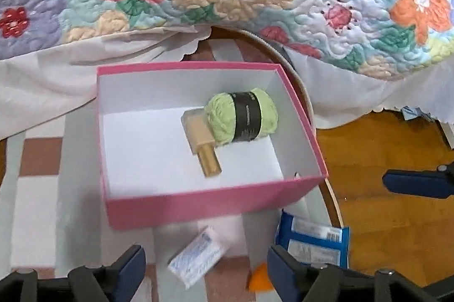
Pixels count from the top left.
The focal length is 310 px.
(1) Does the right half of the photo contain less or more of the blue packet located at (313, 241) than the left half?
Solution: More
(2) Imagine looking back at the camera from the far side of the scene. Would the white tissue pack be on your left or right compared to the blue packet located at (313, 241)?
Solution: Right
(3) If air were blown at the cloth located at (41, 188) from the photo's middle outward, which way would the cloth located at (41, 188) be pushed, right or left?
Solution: Left
